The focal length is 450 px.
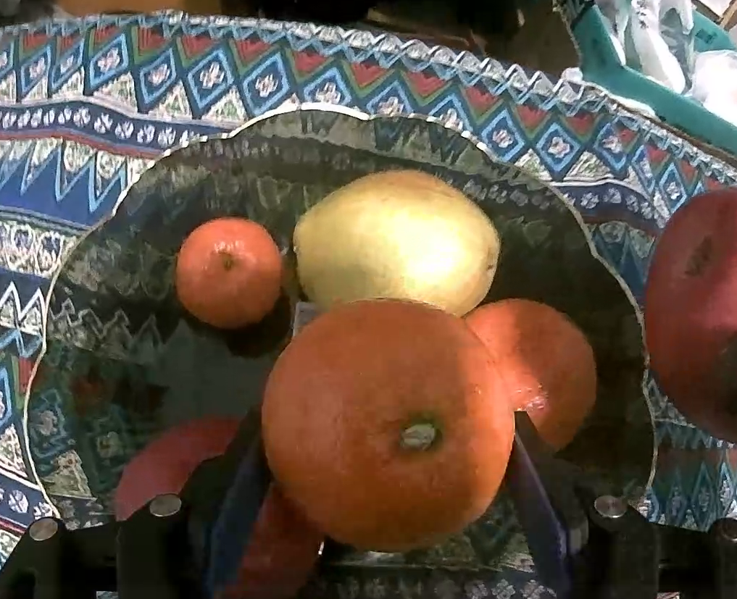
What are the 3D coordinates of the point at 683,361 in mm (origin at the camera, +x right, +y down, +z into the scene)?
(70, 14, 81)

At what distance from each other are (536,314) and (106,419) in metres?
0.19

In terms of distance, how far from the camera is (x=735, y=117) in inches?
15.41

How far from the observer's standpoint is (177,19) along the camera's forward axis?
228 mm

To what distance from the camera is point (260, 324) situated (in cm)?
20.0

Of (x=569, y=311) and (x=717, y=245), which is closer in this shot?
(x=717, y=245)

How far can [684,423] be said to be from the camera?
0.631 ft

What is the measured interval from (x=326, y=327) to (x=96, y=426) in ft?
0.47

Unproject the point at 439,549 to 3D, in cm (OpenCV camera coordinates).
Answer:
(3.1, 11.1, 17.3)

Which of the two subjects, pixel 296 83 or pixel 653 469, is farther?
pixel 296 83

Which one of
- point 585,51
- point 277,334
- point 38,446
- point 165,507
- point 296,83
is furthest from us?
point 585,51

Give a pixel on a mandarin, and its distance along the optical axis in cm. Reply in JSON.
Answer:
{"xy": [229, 271], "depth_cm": 16.4}

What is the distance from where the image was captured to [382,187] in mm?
162

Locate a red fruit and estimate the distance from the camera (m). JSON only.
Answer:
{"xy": [171, 460], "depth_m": 0.111}

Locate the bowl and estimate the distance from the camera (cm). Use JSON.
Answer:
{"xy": [98, 279], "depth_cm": 17.6}

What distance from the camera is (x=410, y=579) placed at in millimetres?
165

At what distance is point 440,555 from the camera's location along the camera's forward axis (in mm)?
171

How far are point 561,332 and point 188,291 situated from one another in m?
0.14

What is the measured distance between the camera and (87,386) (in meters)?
0.17

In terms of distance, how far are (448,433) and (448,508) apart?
1.6 centimetres

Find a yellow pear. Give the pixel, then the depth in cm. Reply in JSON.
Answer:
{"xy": [396, 243], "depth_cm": 15.6}
